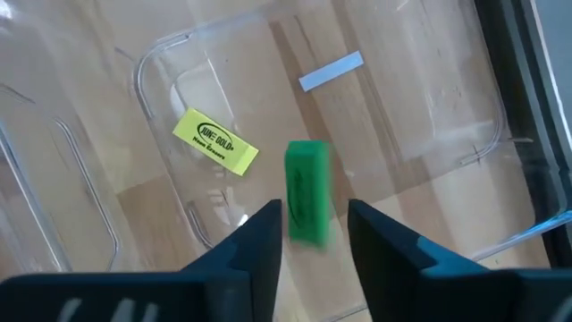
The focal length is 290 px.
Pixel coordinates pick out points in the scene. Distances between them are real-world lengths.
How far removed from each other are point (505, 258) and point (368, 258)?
195mm

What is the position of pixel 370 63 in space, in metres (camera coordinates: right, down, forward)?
(0.053, -0.066, 0.193)

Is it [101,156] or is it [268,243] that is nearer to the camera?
[268,243]

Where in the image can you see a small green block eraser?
(307,191)

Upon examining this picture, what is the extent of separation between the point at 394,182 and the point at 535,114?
112 mm

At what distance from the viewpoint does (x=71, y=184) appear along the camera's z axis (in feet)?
0.586

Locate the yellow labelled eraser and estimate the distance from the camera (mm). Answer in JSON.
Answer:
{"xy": [215, 141], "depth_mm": 181}

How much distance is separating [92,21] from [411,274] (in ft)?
0.702

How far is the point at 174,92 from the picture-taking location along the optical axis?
181mm

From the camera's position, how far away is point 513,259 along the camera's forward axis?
0.216 metres

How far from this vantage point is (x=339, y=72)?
191 mm

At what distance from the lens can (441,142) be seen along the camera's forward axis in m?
0.202

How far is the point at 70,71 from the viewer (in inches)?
6.84

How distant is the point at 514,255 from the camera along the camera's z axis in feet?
0.707

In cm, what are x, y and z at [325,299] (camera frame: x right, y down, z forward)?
(2.4, 9.7, 20.2)

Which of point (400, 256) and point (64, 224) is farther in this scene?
point (64, 224)

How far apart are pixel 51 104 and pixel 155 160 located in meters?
0.069

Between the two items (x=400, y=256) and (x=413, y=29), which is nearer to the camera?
(x=400, y=256)

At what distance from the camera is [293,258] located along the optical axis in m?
0.198
